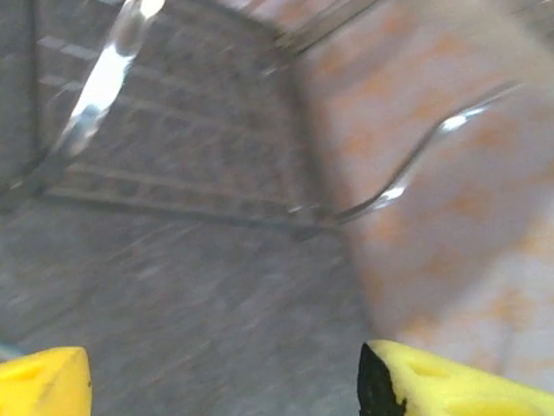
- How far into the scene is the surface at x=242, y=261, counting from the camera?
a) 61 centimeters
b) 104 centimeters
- a
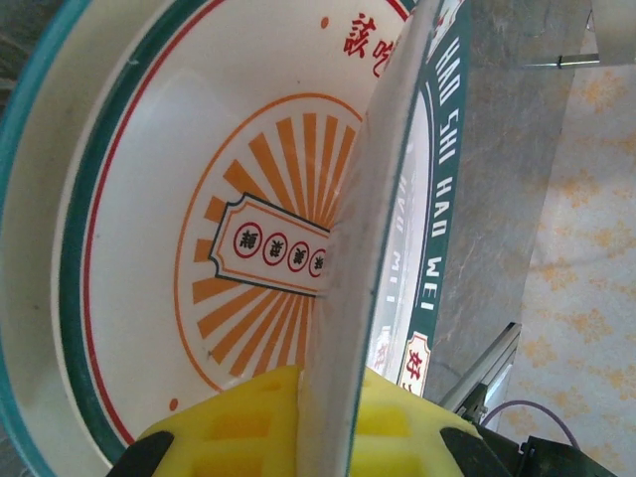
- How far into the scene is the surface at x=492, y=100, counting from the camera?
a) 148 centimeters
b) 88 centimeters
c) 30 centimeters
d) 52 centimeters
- c
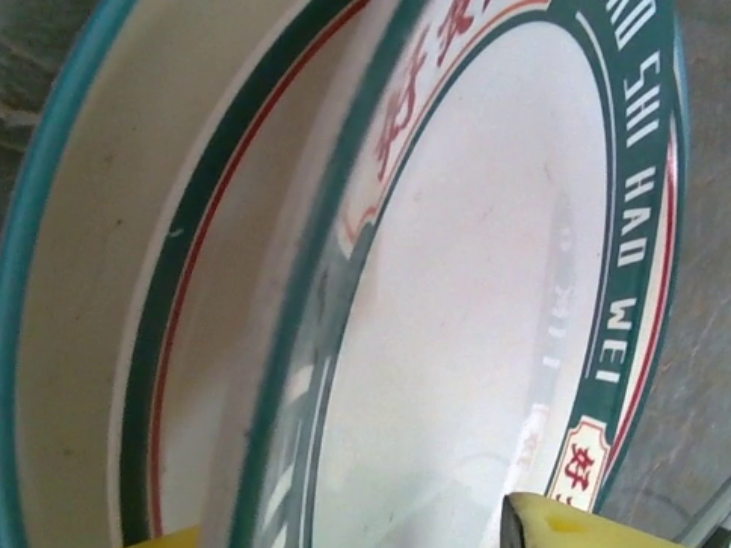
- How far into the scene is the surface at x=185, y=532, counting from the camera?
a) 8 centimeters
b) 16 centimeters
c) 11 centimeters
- a
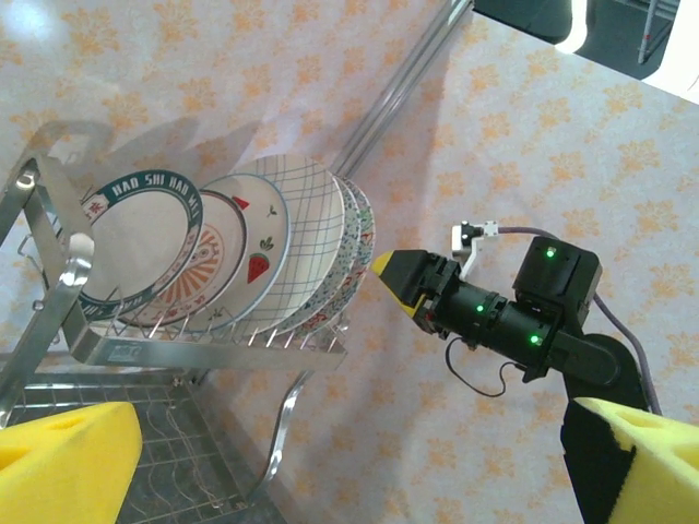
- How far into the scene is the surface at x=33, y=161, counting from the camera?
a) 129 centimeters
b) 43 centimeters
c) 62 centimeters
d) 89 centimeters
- b
